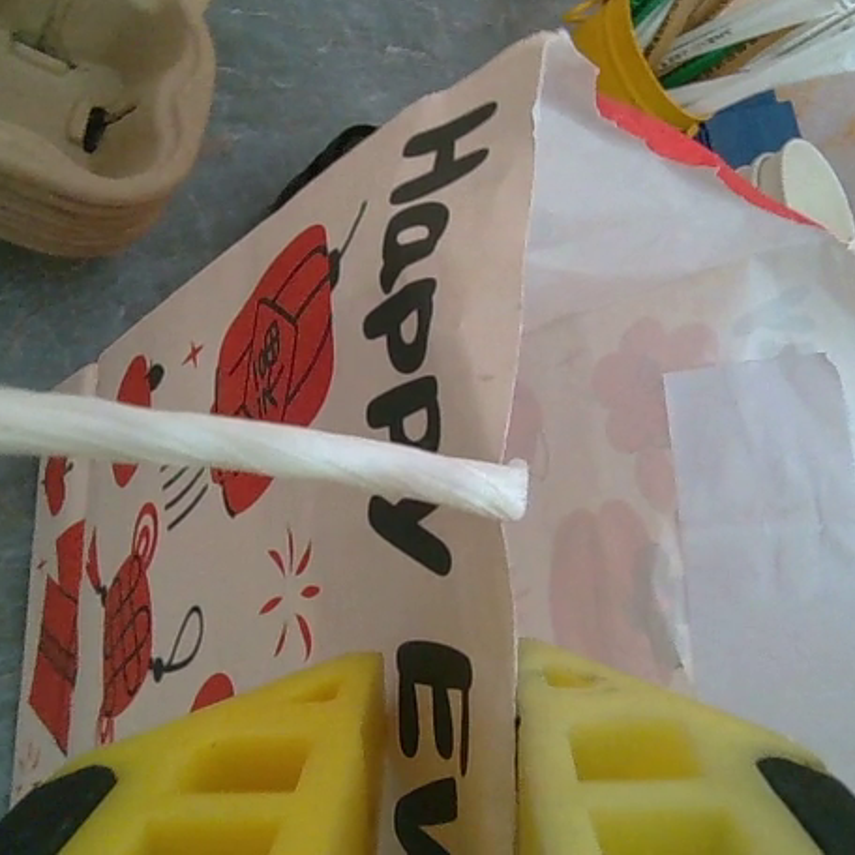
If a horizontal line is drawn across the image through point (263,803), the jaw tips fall above it.
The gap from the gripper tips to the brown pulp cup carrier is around 28.1 centimetres.
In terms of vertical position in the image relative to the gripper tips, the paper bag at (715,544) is further up.
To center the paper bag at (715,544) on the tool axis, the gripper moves 6.5 centimetres right and 3.8 centimetres down.
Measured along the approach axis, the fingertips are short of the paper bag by 8.0 centimetres.
